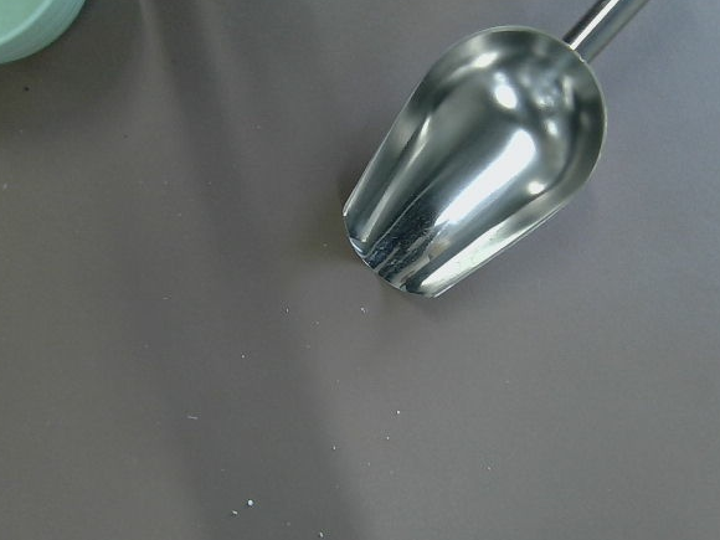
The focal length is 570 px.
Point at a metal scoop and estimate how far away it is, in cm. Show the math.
Pixel: (484, 166)
Edges: (426, 73), (584, 181)
Size in the image = √((584 - 426)² + (181 - 73)²) = 191 px
True size ≈ 10.2 cm
Distance = focal length · true size / size in the image = 570 · 10.2 / 191 = 30.4 cm
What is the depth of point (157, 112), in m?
0.331
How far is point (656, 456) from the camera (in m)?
0.325
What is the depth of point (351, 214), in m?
0.321
